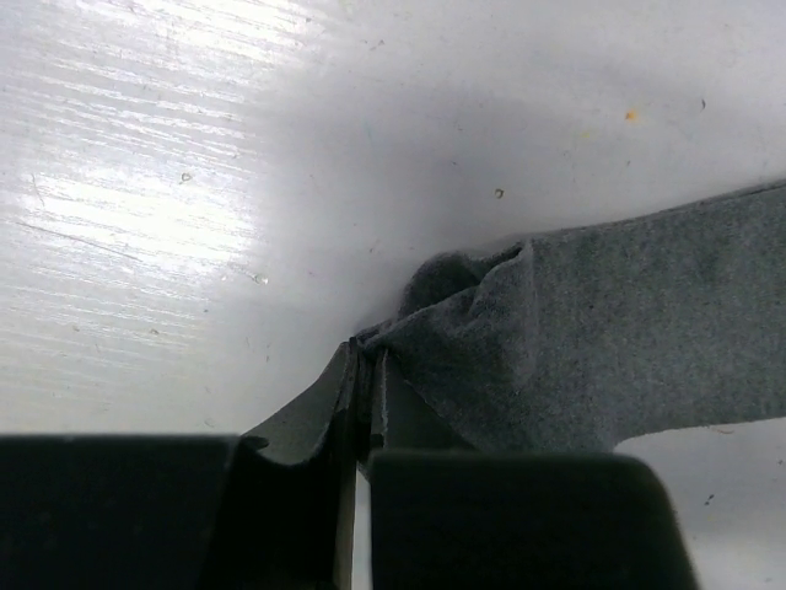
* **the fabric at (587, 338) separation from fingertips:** 2.9 in.
